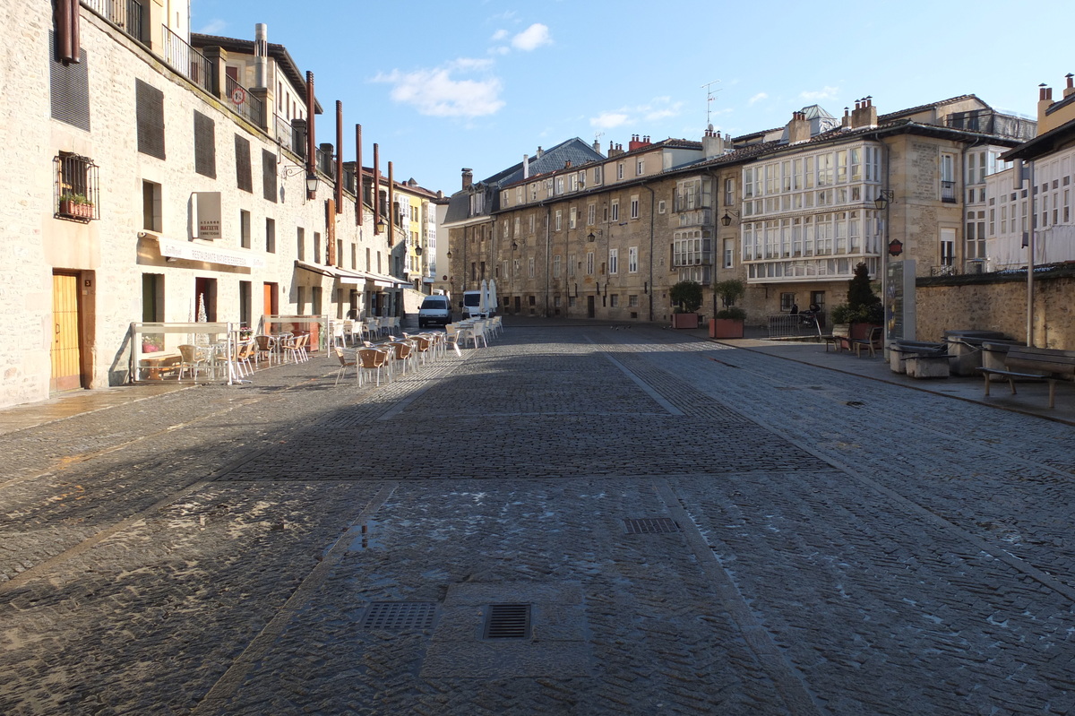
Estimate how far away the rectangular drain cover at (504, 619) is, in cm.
421.5
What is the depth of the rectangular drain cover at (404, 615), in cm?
432.2
